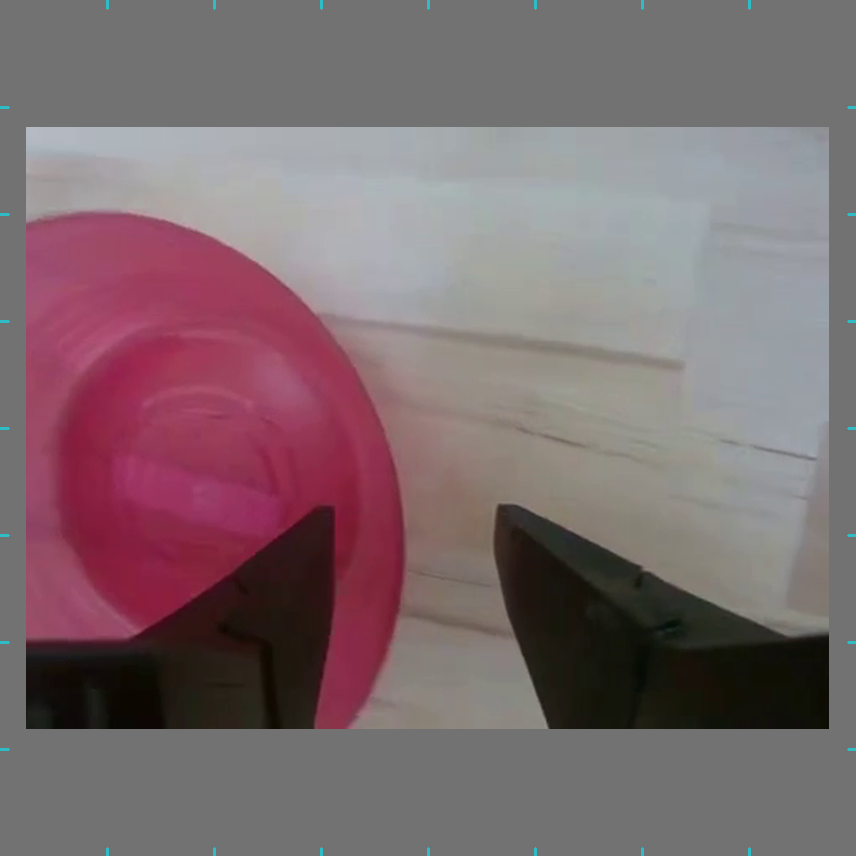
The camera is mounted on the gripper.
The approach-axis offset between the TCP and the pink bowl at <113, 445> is 4 cm.
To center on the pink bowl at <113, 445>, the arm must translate left.
